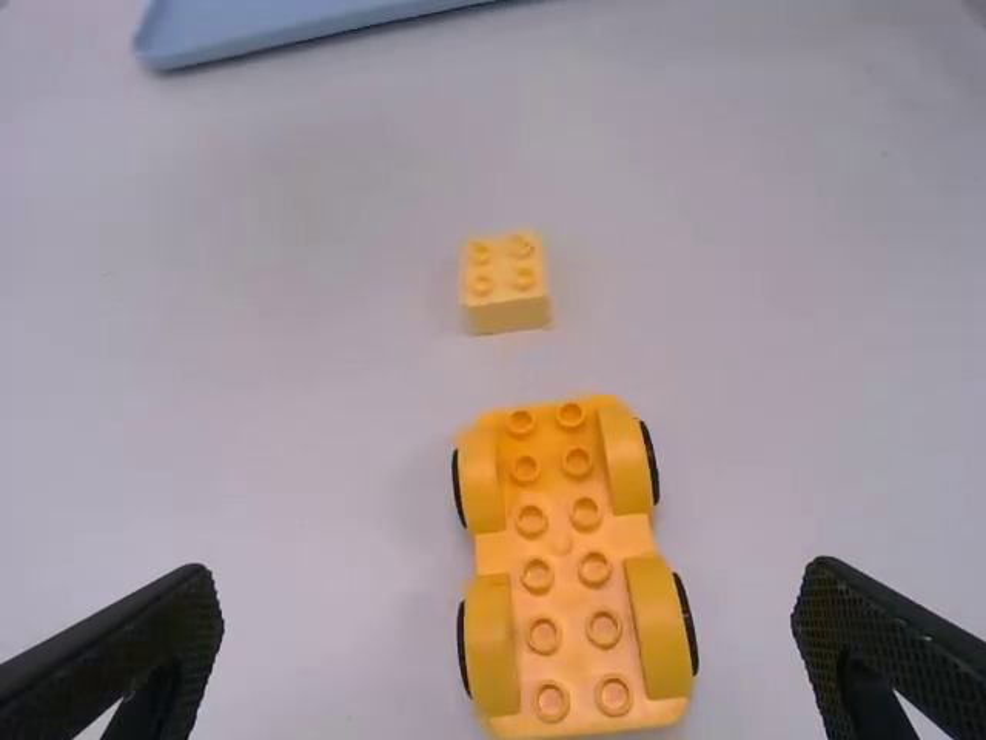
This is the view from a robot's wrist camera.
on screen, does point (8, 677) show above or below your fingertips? Below.
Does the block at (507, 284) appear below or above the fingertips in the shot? Above.
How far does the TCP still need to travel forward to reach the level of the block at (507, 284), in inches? About 6.0 inches.
